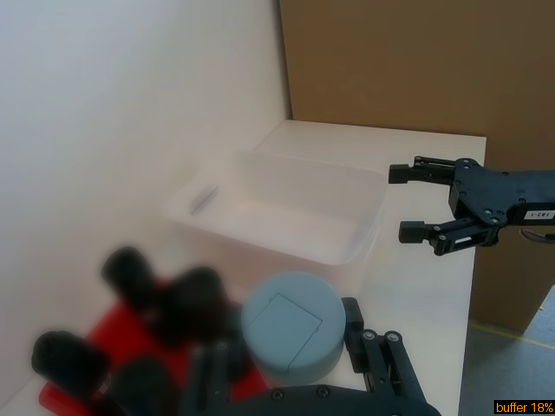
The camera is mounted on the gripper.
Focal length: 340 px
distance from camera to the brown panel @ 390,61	73.7 centimetres
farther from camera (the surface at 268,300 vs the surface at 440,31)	the surface at 440,31
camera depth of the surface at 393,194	63.3 centimetres
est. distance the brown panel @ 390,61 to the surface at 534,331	94.7 centimetres
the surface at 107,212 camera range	50.4 centimetres
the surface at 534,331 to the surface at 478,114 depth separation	33.3 centimetres
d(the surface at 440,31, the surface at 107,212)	68.7 centimetres
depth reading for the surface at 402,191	63.5 centimetres
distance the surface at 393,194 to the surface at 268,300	51.4 centimetres
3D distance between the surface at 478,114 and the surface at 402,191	26.6 centimetres
